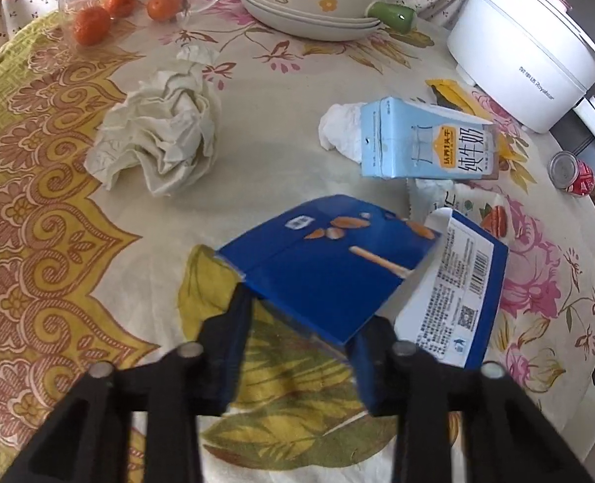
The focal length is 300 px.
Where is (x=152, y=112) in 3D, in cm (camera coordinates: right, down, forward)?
(-7.8, -6.8, 13.8)

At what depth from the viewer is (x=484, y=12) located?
245 mm

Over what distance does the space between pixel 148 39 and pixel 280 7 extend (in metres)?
0.13

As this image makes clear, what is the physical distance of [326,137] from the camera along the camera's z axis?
7.94 inches

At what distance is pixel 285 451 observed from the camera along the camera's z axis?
0.12 meters

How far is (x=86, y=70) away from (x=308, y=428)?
0.31m

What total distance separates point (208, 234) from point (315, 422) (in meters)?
0.12

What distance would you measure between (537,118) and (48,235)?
20.53 inches

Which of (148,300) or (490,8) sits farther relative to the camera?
(490,8)

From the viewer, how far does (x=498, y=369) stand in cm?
6.7

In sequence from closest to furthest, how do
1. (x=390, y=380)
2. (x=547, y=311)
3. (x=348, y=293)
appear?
(x=390, y=380) < (x=348, y=293) < (x=547, y=311)

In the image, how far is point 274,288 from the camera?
108 mm

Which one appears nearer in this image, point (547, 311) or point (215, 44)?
point (547, 311)

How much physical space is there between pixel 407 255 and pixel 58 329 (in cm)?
17.5

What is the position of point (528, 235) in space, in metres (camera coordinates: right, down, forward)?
(0.219, 0.000, 0.226)

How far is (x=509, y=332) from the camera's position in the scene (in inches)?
7.13

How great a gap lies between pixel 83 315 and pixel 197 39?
0.25m

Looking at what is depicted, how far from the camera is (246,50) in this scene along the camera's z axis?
0.24 meters

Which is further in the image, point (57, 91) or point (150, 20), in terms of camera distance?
point (150, 20)

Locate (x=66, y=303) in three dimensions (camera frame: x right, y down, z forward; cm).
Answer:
(-12.2, 3.6, 12.4)

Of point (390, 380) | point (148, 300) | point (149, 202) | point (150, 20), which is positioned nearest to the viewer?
point (390, 380)

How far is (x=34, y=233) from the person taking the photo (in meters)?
0.13

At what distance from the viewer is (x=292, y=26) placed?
24.2 cm
